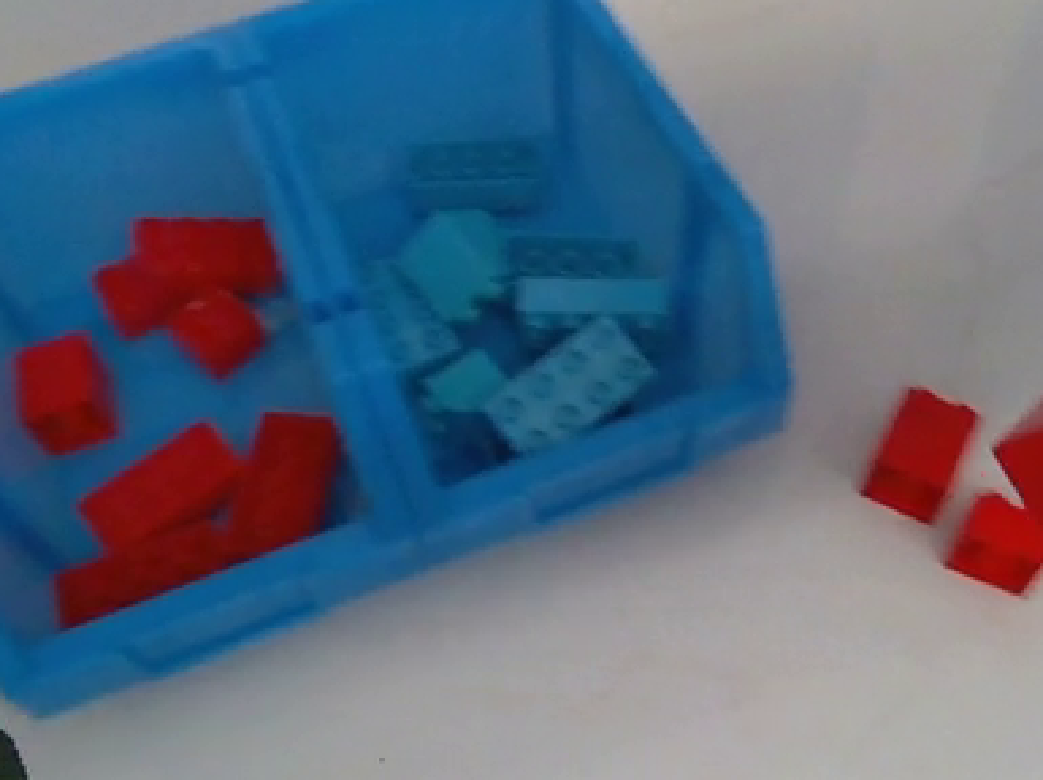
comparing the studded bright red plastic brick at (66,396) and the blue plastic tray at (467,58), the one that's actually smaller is the studded bright red plastic brick.
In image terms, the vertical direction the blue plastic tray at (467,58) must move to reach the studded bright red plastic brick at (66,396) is down.
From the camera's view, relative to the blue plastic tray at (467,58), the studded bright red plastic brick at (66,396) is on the left.
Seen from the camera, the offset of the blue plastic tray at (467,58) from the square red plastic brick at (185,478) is 11 cm to the right, 19 cm up and 6 cm forward.
